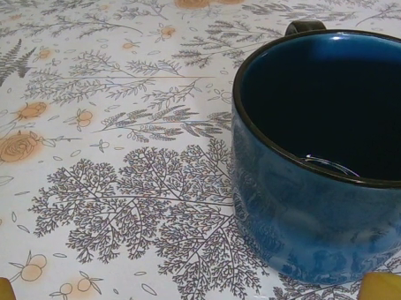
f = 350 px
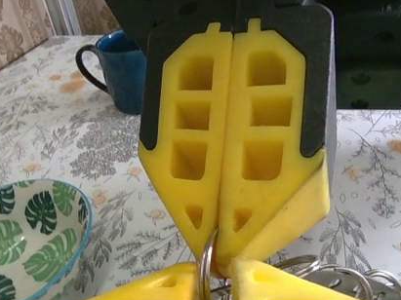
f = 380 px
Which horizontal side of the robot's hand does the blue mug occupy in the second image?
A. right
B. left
B

